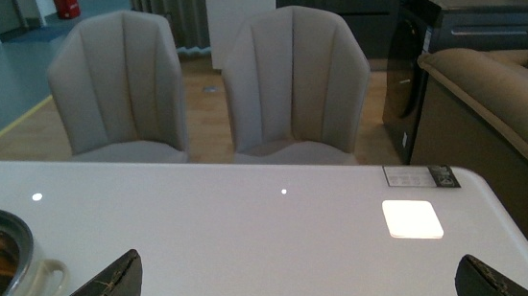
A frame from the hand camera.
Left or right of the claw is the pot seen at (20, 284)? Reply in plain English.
Left, judging by the image.
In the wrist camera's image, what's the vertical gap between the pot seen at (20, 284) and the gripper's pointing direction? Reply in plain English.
Approximately 199 millimetres down.
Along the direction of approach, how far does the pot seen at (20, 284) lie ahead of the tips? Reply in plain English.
Estimated 189 millimetres.
